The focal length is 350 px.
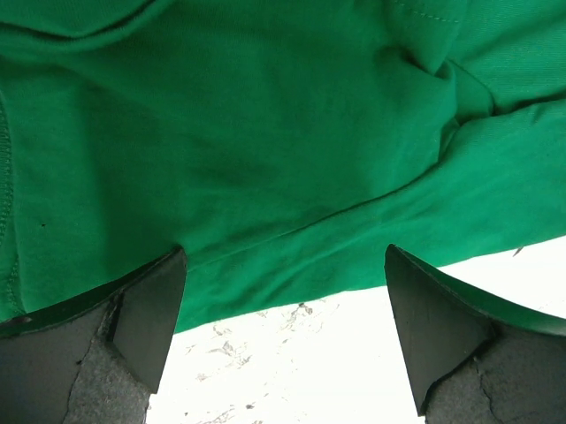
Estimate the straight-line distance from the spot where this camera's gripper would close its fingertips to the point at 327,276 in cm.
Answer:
4.0

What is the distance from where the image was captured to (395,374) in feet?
0.903

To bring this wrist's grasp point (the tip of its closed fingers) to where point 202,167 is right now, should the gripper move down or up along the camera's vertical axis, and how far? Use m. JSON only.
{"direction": "up", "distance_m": 0.037}

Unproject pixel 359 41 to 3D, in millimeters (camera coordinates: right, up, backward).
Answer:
(24, 59, -117)

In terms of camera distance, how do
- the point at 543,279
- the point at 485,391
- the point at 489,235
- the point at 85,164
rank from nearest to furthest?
the point at 485,391 < the point at 85,164 < the point at 489,235 < the point at 543,279

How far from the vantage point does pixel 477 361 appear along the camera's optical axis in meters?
0.078

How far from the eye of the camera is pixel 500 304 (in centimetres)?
8.7

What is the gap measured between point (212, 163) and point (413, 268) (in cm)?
8.4

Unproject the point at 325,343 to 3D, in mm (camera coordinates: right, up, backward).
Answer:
(25, -87, -232)

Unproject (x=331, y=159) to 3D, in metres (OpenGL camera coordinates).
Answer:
(0.017, 0.022, -0.139)

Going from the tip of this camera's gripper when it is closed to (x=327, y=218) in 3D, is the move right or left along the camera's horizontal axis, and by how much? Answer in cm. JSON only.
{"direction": "right", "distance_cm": 2.0}

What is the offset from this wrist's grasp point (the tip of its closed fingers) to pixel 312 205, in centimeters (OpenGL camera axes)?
(1.3, 2.2, -0.4)

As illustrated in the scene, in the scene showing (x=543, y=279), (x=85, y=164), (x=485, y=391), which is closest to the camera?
(x=485, y=391)

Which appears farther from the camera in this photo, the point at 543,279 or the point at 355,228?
the point at 543,279

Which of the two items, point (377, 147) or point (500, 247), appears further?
point (500, 247)

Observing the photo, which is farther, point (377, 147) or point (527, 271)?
point (527, 271)

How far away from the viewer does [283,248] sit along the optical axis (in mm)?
164

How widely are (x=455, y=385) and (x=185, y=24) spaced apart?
128 millimetres

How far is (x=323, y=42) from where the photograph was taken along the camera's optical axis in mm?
115

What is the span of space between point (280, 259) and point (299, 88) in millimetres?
80

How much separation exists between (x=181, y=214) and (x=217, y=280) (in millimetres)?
41

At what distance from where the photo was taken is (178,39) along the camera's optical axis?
10.8 centimetres

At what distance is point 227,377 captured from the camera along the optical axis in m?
0.225

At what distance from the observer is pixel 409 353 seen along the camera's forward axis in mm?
120

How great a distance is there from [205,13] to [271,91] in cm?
3.2

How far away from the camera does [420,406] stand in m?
0.112

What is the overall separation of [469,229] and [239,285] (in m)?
0.130
